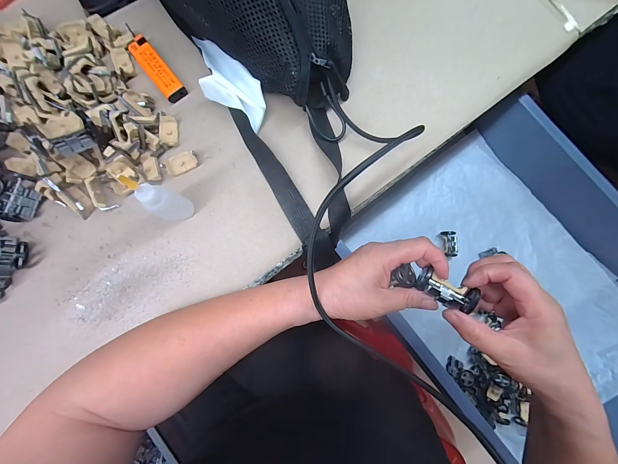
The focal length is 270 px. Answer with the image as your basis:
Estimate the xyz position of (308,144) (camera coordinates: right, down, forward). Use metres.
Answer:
(-0.001, -0.095, 0.298)

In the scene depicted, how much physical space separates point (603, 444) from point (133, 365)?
0.365 metres

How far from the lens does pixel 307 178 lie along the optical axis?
29.5 cm

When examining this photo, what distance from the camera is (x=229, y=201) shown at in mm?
289

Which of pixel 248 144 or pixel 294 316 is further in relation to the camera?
pixel 248 144

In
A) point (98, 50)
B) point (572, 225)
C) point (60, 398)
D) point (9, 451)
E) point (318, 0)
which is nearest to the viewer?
point (9, 451)

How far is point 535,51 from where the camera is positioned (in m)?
0.309

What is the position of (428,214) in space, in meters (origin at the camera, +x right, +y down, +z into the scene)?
(0.241, -0.036, 0.553)

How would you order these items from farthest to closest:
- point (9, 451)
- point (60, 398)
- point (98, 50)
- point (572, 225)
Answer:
point (572, 225), point (98, 50), point (60, 398), point (9, 451)

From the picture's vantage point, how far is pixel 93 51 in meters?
0.300

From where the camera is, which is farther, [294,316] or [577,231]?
[577,231]

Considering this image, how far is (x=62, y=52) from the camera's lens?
11.56 inches

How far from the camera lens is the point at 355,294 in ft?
0.767

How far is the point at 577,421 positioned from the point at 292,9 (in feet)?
1.326

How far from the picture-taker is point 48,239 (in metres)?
0.288

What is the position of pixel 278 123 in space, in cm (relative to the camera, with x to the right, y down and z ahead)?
(-3.3, -11.8, 29.9)

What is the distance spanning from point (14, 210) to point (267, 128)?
275mm

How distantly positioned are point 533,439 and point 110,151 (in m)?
0.490

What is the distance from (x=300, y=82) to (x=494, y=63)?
228 millimetres

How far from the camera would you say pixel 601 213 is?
1.573ft

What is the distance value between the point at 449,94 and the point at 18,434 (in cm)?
46.9

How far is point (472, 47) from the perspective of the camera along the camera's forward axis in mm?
315

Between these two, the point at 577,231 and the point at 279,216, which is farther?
the point at 577,231
